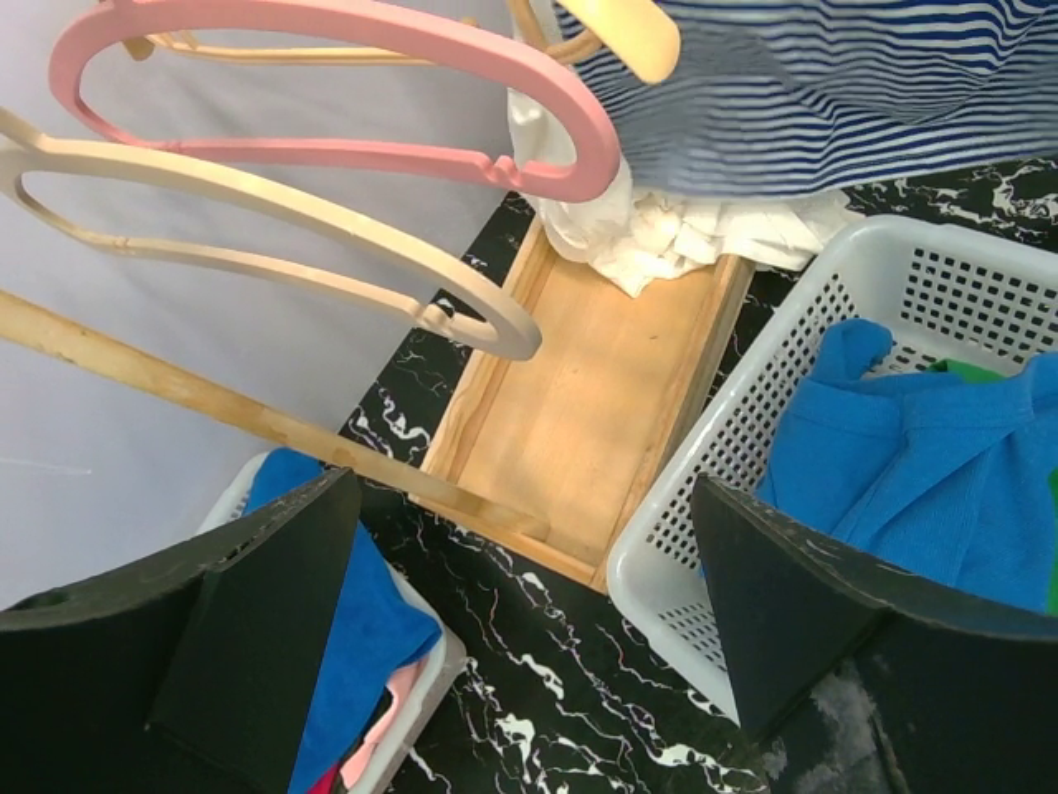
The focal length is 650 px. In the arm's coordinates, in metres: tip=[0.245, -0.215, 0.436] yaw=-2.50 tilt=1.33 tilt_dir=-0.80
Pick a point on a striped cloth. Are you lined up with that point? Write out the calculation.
Striped cloth: pixel (802, 98)
Spot straight below the gripper: (784, 634)
Error right in the image ≈ 0.087 m
Error up in the image ≈ 0.313 m
Image right, in the arm's axes = (cos(yaw), sin(yaw)) = (cos(-2.50), sin(-2.50)) = (-0.801, -0.598)
Image up, in the arm's axes = (-sin(yaw), cos(yaw)) = (0.598, -0.801)
Move = error right × image right + error up × image up = 0.087 × (-0.801, -0.598) + 0.313 × (0.598, -0.801) = (0.117, -0.303) m
Target = tip + move = (0.245, -0.215) + (0.117, -0.303) = (0.362, -0.518) m
Distance to move = √(0.117² + (-0.303)²) = 0.325 m
Lined up (within 0.02 m)? 0.325 ≥ 0.02, so no
